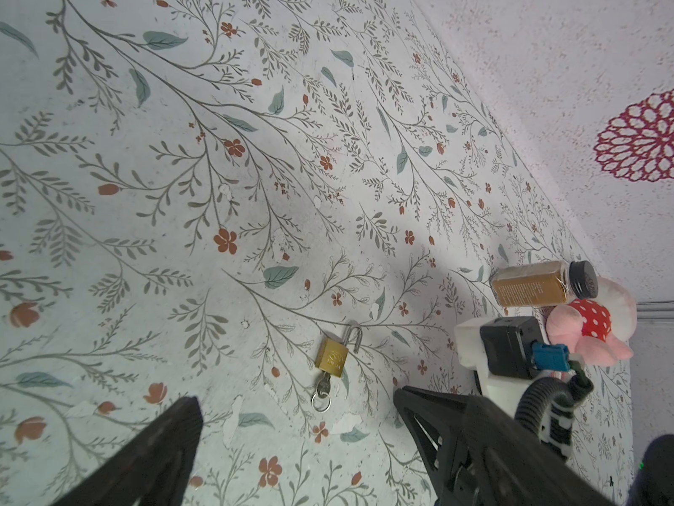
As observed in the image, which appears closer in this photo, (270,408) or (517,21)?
(270,408)

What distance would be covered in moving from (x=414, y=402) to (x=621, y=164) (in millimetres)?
604

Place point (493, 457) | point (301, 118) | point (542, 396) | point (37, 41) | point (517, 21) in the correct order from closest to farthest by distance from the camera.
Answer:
point (493, 457) < point (542, 396) < point (37, 41) < point (301, 118) < point (517, 21)

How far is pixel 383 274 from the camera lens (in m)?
0.302

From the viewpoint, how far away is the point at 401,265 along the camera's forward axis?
1.051 ft

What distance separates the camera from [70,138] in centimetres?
17.8

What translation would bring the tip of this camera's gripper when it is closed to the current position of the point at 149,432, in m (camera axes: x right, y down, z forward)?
(-0.048, -0.005, -0.019)

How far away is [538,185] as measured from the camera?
0.568m

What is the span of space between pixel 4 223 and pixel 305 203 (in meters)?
0.193

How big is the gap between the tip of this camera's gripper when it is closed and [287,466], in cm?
16.5

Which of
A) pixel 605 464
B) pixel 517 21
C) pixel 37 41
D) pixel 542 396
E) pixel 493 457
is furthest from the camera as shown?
pixel 605 464

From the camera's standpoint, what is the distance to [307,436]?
23.0cm

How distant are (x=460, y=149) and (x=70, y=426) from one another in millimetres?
494

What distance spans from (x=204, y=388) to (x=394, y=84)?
38.0 cm

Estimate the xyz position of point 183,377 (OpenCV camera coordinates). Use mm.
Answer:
(-104, 78, 190)

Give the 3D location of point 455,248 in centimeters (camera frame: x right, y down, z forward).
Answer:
(15.8, -0.6, 38.1)

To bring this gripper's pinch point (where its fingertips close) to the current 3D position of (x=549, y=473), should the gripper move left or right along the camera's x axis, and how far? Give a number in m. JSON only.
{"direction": "right", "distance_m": 0.048}

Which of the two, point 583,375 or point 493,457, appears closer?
point 493,457

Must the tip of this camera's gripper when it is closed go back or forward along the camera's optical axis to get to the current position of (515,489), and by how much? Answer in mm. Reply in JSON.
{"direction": "back", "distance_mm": 18}

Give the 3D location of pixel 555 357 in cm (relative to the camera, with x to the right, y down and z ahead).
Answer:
(12.9, 5.8, 16.9)

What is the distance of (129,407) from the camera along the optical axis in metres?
0.173

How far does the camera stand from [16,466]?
144 mm

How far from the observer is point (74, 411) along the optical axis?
0.160 m

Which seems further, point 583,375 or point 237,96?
point 237,96

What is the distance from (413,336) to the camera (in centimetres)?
31.2

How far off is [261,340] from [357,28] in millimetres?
359

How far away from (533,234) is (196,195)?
0.556 m
